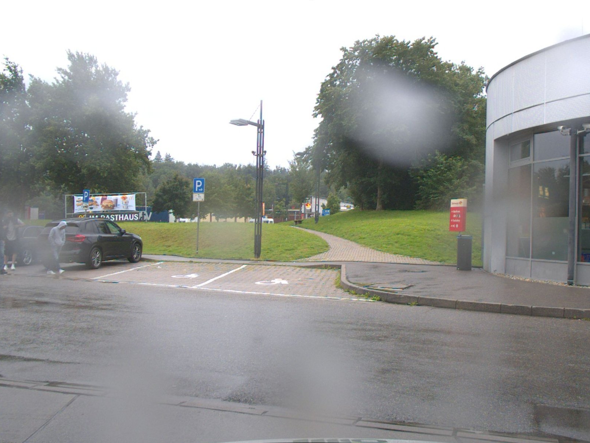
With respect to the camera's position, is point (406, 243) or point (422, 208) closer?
point (406, 243)

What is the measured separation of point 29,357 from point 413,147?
39.6 m

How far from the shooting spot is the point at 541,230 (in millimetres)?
15293

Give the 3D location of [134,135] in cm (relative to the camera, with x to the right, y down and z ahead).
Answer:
(-1473, -755, 5503)

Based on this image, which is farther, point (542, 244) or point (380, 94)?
point (380, 94)

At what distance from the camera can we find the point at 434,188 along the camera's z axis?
136 feet

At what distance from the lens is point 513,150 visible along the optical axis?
16599 millimetres

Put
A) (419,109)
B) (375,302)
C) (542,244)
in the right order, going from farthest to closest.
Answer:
(419,109) > (542,244) > (375,302)

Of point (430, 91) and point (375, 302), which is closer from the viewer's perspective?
point (375, 302)

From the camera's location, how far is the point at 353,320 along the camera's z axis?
30.7 feet

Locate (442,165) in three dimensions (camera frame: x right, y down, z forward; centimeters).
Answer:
(997, -358, 4008)

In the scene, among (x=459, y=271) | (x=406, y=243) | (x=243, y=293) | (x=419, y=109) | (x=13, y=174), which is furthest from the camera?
(x=13, y=174)

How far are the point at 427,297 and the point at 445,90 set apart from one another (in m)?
34.3

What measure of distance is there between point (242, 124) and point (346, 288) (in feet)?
34.2

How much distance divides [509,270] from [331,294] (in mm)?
6304

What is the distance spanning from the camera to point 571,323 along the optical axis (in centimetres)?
915

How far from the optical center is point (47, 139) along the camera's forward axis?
52.3m

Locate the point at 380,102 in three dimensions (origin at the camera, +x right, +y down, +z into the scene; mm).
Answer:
(5896, -7803, 40704)

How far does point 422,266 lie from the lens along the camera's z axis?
720 inches

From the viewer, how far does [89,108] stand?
5419cm

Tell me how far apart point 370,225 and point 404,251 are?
11900 millimetres

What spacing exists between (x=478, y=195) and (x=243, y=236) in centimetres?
1902

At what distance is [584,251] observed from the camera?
46.5ft
